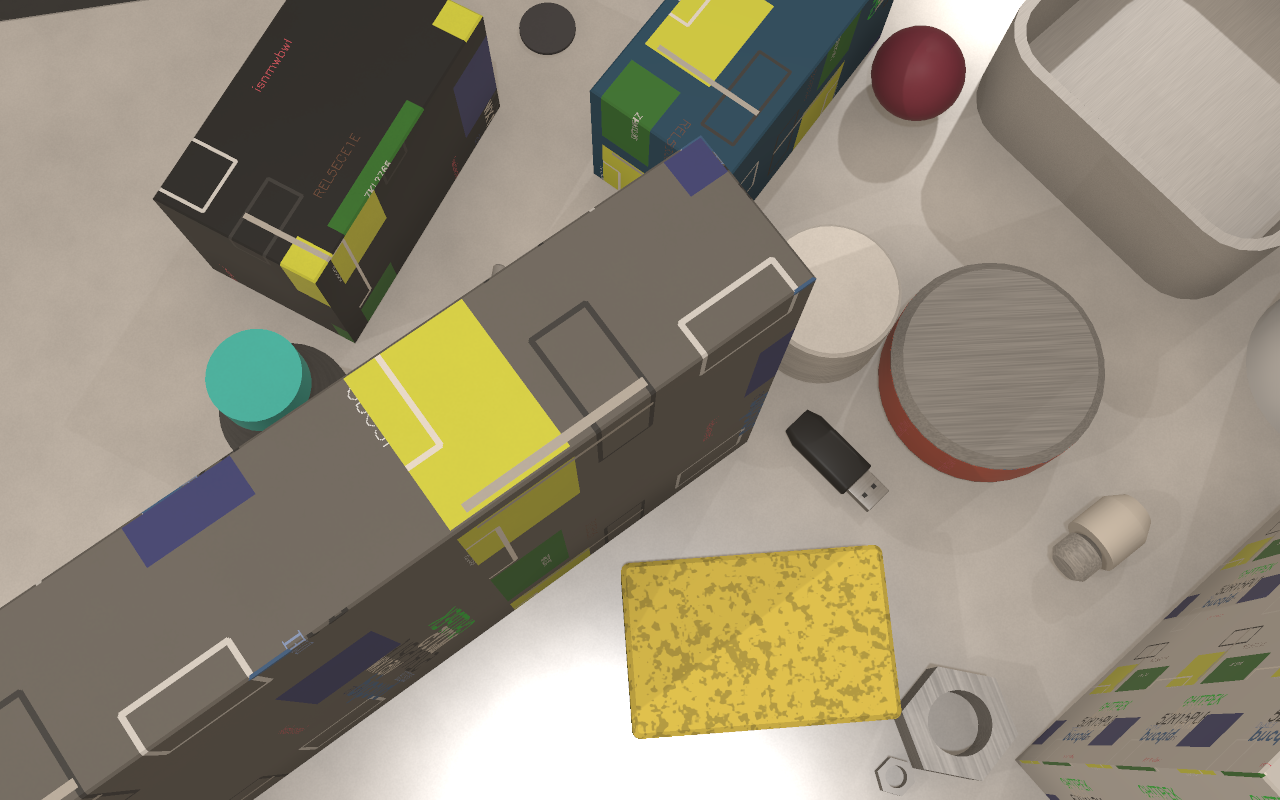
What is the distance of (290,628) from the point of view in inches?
12.87

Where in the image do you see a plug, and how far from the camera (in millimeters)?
(835, 459), 538 millimeters

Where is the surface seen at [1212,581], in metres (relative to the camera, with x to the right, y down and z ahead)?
(0.226, 0.072, 0.523)

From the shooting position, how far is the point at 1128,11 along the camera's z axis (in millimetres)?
595

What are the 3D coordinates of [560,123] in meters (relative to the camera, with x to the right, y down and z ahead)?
(-0.035, -0.121, 0.581)

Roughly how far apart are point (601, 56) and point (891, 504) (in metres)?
0.234

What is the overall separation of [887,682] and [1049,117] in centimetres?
23.7

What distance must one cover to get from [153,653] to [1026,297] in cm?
35.5

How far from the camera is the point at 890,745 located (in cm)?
51.8

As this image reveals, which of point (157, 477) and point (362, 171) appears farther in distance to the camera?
point (157, 477)

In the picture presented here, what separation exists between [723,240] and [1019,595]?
0.828ft

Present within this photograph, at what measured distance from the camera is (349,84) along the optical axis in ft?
1.641

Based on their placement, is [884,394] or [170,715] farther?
[884,394]

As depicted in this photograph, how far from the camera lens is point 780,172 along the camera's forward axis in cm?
57.7

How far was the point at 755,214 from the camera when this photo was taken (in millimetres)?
356

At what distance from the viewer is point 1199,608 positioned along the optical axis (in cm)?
50.1

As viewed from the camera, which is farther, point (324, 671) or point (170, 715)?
point (324, 671)

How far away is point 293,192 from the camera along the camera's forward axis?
0.489 meters

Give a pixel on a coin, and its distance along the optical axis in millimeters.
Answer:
(547,28), 590 millimeters
